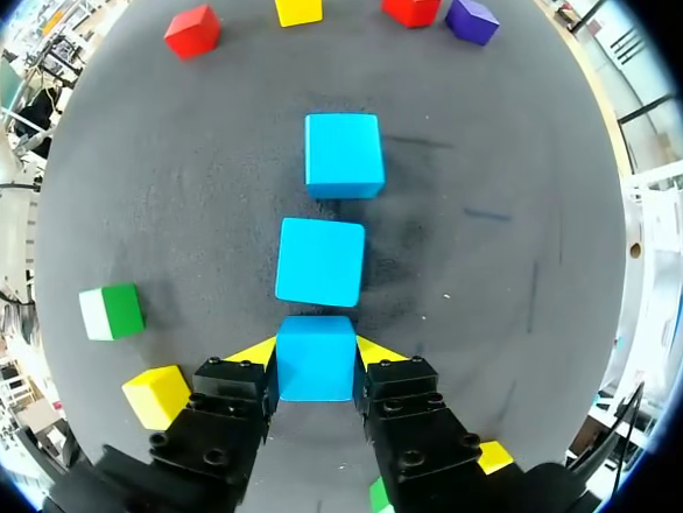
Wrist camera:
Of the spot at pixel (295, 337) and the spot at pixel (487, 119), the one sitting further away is the spot at pixel (487, 119).
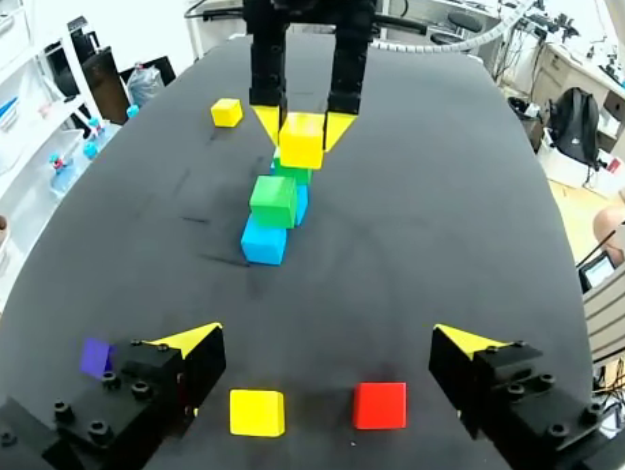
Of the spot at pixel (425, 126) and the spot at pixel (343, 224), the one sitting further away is the spot at pixel (425, 126).
